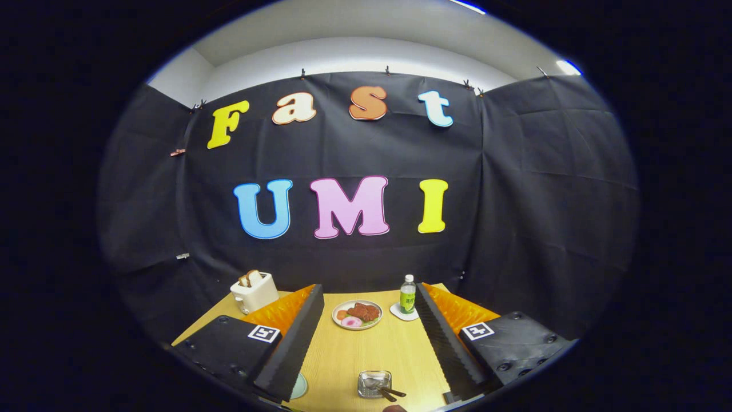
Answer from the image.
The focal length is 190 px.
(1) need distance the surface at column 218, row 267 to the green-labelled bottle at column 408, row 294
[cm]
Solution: Best guess: 111.9 cm.
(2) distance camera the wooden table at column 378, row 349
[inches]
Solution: 17.5 in.
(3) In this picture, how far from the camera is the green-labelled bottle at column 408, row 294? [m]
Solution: Roughly 0.607 m from the viewpoint.
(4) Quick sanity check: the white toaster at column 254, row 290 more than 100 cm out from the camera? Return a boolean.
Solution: False
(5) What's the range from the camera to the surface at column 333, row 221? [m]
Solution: Approximately 0.888 m.
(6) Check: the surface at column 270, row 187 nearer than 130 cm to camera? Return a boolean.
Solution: True
